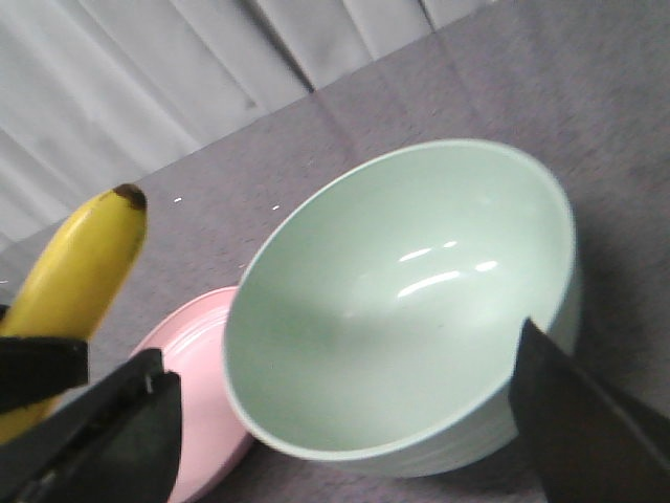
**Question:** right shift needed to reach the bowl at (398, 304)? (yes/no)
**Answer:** yes

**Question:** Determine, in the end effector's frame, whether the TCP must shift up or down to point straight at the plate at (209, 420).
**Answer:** down

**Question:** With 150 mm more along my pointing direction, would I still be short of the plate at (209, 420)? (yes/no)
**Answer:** yes

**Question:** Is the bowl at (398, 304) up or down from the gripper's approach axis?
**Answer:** down

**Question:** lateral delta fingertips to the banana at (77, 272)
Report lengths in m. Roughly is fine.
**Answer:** 0.12 m to the left

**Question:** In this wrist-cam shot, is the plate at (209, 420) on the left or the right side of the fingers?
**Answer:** left

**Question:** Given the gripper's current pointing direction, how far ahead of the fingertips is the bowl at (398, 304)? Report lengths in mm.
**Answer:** 223 mm

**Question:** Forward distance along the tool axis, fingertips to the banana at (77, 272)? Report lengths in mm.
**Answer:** 111 mm

